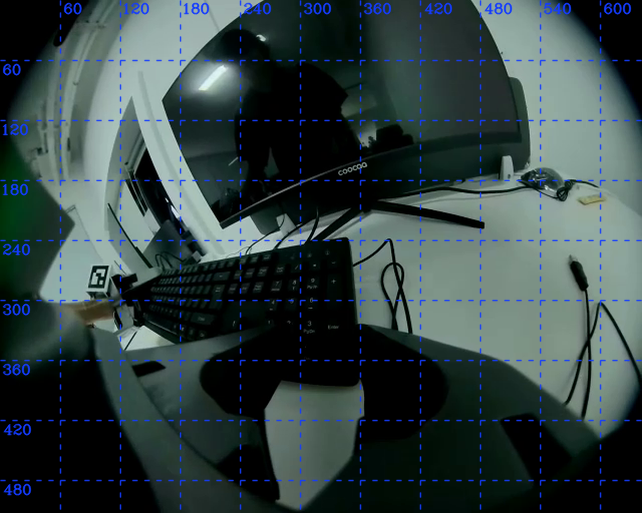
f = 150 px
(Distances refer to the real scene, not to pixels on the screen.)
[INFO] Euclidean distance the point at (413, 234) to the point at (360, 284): 11.5cm
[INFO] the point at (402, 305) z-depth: 14.0cm
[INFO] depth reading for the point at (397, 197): 30.1cm
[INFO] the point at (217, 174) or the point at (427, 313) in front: the point at (427, 313)
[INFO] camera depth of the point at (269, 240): 43.5cm
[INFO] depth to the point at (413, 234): 21.0cm
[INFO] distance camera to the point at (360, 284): 18.6cm
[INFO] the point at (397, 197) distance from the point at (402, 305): 25.1cm
